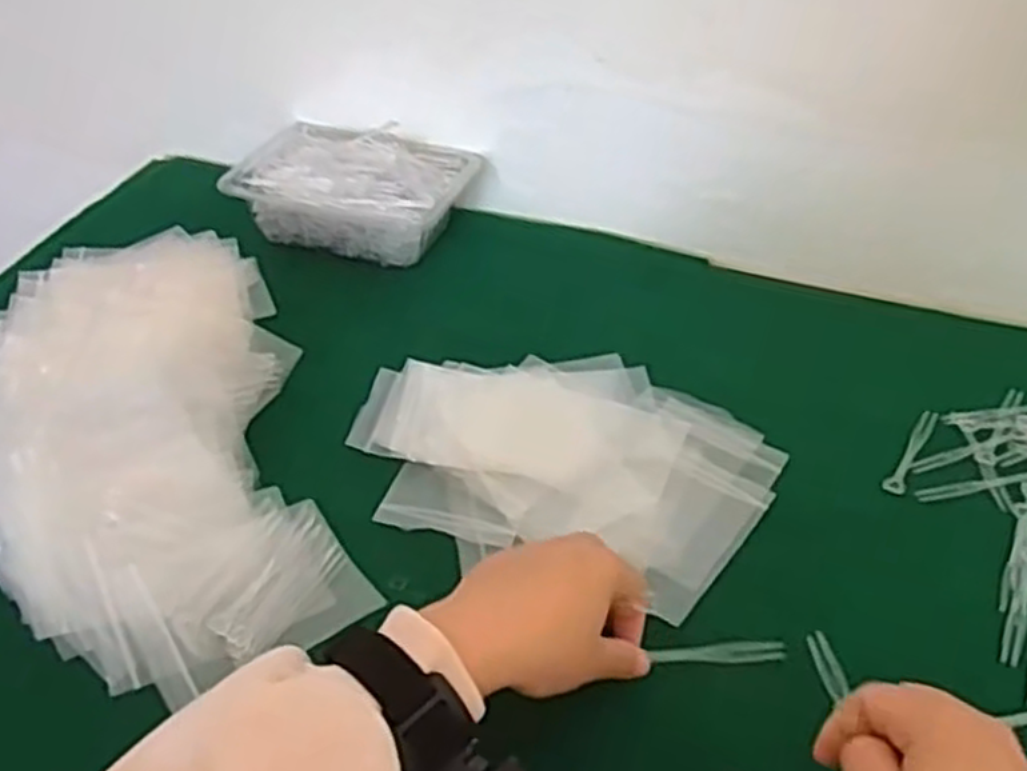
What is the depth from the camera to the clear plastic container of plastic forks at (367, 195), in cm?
79.7
